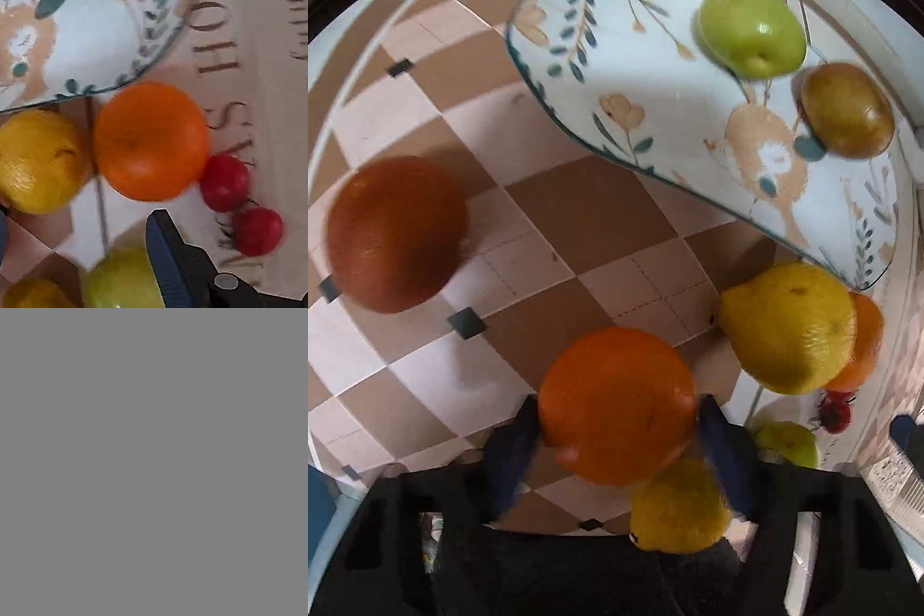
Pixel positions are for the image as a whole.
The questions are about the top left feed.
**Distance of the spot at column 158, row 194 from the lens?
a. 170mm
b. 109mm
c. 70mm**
a. 170mm

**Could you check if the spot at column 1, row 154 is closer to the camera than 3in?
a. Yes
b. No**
b. No

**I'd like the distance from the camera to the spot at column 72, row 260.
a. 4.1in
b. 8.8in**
b. 8.8in

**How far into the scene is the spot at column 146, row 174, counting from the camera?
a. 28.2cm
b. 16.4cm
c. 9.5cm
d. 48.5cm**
b. 16.4cm

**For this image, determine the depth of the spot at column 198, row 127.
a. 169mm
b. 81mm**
a. 169mm

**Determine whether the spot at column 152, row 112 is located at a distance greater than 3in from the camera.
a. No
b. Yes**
b. Yes

